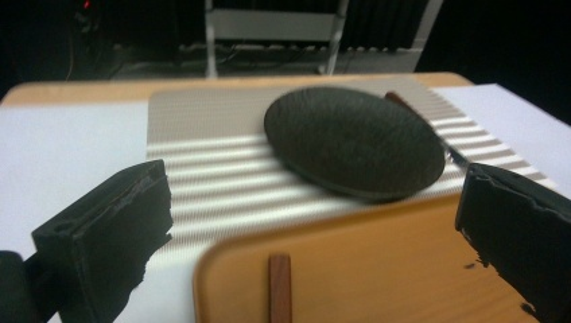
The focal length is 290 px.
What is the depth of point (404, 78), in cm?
53.5
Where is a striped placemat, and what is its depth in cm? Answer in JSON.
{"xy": [239, 195], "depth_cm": 27.6}
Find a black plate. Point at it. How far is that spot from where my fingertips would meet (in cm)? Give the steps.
Where the fingertips would meet: at (310, 181), depth: about 11.4 cm
Black plate: at (357, 144), depth: about 34.6 cm
Forward = object depth - fingertip depth = 34.6 - 11.4 = 23.2 cm
Right of the fingertips: about 7.5 cm
Down from the fingertips: about -2.8 cm
Total distance = sqrt(forward^2 + right^2 + down^2) = sqrt(23.2^2 + 7.5^2 + (-2.8)^2) = 24.5 cm
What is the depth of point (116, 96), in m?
0.415
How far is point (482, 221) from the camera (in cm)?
7.9
